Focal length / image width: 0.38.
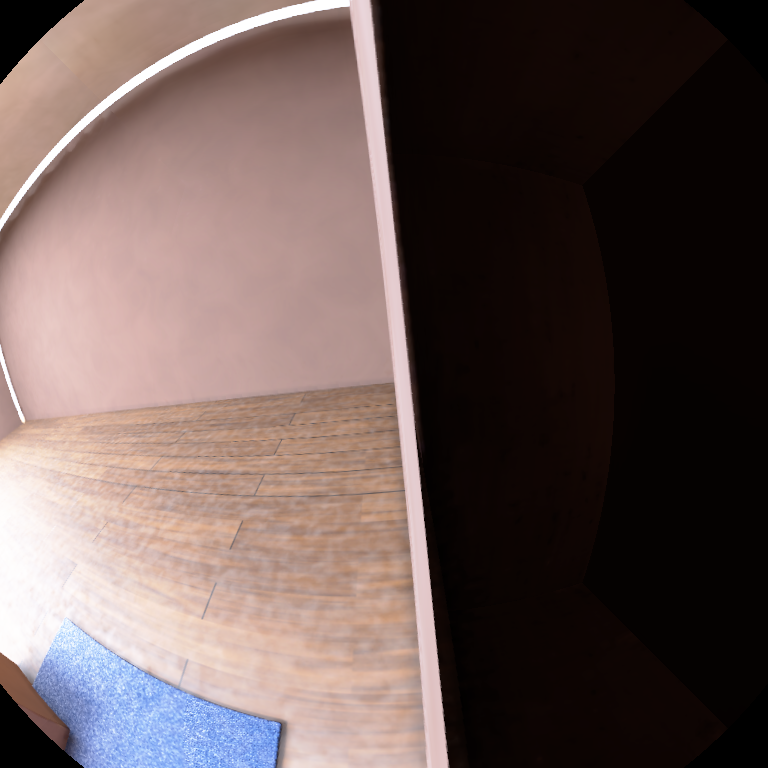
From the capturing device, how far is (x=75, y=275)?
4.940ft

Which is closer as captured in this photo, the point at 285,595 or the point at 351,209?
the point at 285,595

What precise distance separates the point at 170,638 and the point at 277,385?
1.68 metres

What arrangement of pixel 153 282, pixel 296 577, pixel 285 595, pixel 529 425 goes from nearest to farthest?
pixel 529 425 < pixel 285 595 < pixel 296 577 < pixel 153 282

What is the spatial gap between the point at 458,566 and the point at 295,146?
210.7 centimetres

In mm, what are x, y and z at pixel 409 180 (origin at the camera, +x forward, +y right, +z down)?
(528, 55, -440)

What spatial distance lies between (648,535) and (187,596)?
3.463 feet

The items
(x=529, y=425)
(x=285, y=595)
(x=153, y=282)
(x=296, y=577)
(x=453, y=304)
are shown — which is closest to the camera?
(x=529, y=425)

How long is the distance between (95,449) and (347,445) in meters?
2.00

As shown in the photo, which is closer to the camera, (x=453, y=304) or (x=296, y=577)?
(x=453, y=304)

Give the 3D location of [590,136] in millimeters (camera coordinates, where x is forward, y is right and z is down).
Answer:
(60, 75, -89)

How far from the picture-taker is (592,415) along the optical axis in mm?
100

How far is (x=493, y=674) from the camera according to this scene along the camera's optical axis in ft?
0.64

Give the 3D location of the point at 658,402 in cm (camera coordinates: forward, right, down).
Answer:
(6.2, 8.4, 0.6)

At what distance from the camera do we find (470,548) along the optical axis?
1.116 ft

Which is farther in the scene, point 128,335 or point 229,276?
point 128,335

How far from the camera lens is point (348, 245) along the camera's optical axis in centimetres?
160.9

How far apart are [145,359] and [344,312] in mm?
1744

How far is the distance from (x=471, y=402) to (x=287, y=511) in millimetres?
904

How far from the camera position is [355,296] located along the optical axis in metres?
1.73

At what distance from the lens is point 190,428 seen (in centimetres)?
161.4

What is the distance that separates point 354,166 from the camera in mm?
1409

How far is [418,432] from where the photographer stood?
122.2cm
